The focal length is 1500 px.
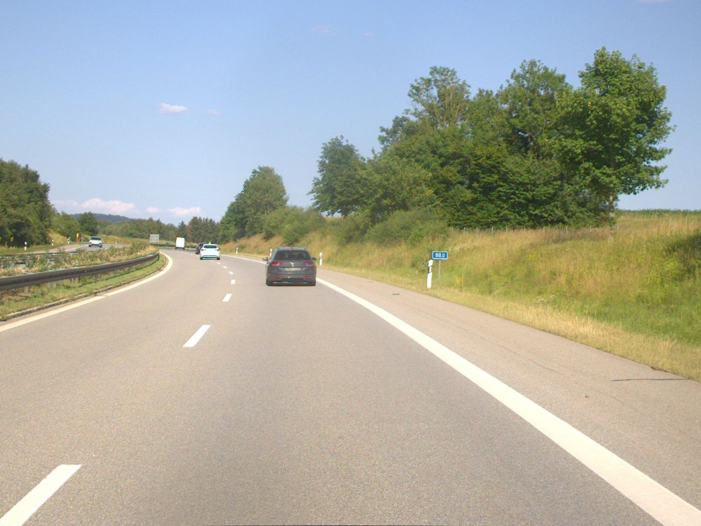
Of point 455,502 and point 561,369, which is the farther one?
point 561,369

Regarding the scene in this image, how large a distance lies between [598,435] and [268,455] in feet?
9.42

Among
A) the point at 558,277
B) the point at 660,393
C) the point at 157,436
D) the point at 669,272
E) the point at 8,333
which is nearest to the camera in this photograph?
the point at 157,436

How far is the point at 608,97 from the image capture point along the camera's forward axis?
58627mm

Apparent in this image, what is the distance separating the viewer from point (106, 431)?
12.4 m

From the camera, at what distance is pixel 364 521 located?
8356 millimetres

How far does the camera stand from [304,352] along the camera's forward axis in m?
21.5

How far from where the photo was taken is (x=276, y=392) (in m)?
15.8

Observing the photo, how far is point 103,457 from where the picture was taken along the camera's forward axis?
10958mm

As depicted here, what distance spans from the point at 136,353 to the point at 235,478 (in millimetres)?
11294

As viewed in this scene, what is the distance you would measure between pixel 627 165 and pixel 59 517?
174ft

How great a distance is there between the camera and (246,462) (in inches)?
424

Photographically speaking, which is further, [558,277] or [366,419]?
[558,277]

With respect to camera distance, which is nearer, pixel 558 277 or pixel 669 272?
pixel 669 272

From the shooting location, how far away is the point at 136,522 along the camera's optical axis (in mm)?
8440

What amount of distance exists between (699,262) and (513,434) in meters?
27.2

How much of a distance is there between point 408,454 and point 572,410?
11.1 ft

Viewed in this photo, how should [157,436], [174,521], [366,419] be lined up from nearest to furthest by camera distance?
[174,521] → [157,436] → [366,419]

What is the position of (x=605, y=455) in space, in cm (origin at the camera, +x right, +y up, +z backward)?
(188, -140, -1108)

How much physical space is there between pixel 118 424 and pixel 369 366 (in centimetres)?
668

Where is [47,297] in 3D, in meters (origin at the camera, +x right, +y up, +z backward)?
(-7.55, -0.86, -37.26)

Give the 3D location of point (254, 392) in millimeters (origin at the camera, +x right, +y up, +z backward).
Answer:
(-1005, -1349, -15761)

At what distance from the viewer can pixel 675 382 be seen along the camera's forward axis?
17.0 meters
